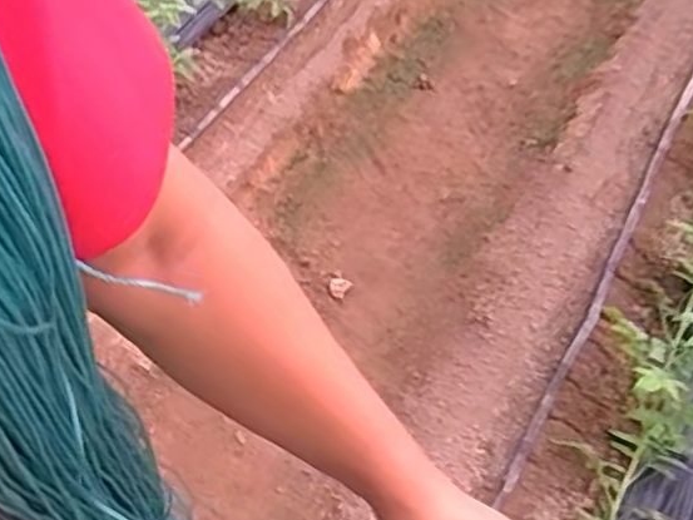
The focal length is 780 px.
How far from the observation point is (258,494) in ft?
4.42

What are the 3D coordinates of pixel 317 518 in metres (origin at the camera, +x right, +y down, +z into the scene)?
(-0.049, 0.444, 1.308)

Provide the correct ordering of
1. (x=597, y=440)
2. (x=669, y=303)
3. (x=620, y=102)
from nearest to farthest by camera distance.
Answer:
(x=597, y=440) < (x=669, y=303) < (x=620, y=102)

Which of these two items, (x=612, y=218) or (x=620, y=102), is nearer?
(x=612, y=218)

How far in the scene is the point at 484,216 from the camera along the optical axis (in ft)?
6.08

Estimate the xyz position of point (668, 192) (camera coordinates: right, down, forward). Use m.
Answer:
(0.726, -0.142, 1.996)

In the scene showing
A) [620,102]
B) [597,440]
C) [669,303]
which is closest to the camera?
[597,440]

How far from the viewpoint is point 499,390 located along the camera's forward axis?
147.4 centimetres

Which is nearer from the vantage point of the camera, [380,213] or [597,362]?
[597,362]

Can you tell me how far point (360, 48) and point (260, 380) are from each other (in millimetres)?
1735

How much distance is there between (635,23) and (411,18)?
0.67 m

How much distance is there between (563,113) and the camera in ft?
7.16

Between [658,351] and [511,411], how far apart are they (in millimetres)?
299

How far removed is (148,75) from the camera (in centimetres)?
32.8

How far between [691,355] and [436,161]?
2.534ft

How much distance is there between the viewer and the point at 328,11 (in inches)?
81.62

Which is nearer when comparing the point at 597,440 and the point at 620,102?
the point at 597,440

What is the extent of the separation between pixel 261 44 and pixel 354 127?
298 millimetres

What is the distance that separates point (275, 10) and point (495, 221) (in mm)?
780

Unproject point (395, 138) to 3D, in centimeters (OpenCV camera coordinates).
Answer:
(10.6, -28.7, 199.7)

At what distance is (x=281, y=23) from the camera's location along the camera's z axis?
2041 millimetres

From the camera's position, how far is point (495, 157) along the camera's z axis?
1992mm

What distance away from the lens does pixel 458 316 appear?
1630 mm
